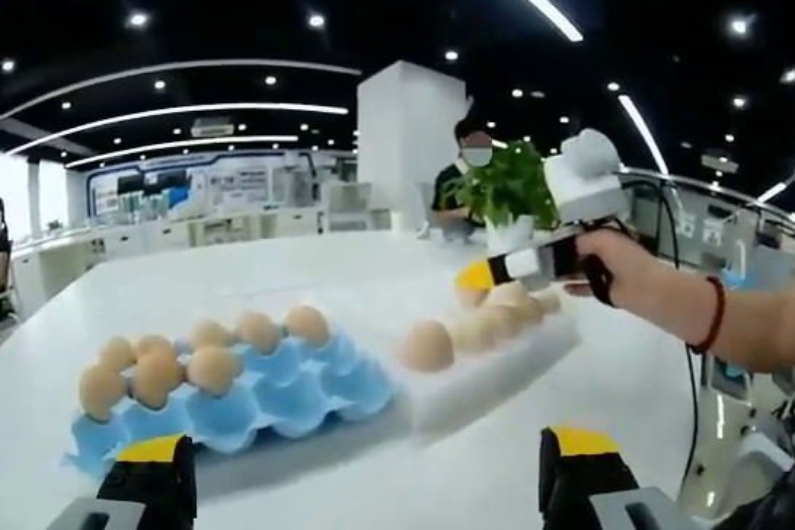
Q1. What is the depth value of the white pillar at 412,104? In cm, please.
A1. Estimated at 314.7 centimetres.

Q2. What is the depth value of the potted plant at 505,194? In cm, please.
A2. Estimated at 71.7 centimetres.

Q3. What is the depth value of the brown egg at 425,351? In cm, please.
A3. Estimated at 23.1 centimetres.

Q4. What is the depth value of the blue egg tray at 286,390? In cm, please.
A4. Estimated at 20.8 centimetres.

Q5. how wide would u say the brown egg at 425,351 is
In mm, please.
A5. The brown egg at 425,351: about 41 millimetres.

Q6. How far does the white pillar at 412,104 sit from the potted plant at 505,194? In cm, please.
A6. Approximately 314.1 centimetres.

